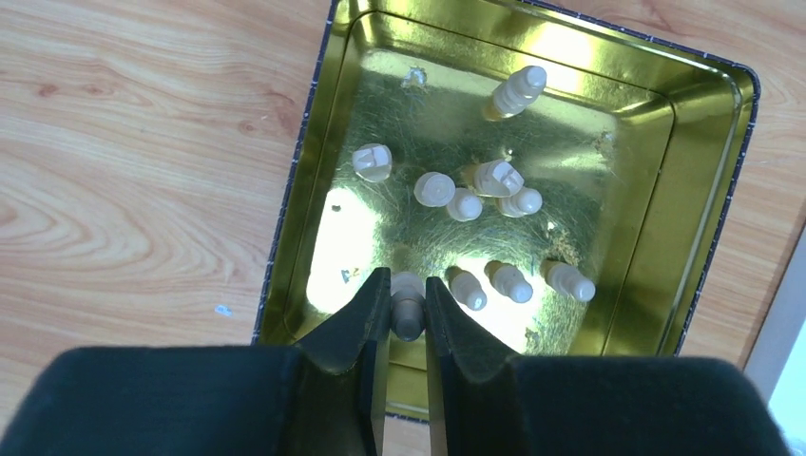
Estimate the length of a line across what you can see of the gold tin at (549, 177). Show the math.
Real span ≈ 17.7 cm
Opposite edges: (291, 168), (733, 185)
Span in pixels = √((733 - 291)² + (185 - 168)²) = 442 px
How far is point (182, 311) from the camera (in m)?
0.212
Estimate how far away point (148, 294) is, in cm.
21.0
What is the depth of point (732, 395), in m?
0.032
